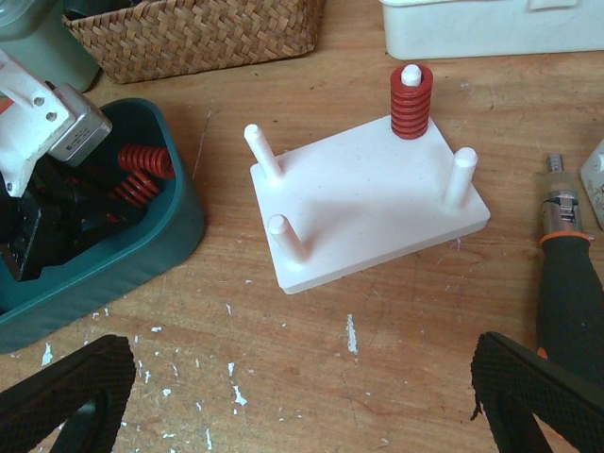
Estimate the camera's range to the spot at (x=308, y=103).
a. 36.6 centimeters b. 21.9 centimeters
a.
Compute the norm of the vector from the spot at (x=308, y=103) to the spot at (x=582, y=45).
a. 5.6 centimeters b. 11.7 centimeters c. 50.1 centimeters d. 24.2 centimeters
d.
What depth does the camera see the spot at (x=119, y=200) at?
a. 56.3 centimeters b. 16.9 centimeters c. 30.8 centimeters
c.
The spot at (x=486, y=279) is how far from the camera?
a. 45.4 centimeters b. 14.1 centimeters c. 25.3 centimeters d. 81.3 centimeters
c.
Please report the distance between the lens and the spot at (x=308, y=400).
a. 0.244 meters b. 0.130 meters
a.
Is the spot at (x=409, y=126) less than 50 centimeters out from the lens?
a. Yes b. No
a.
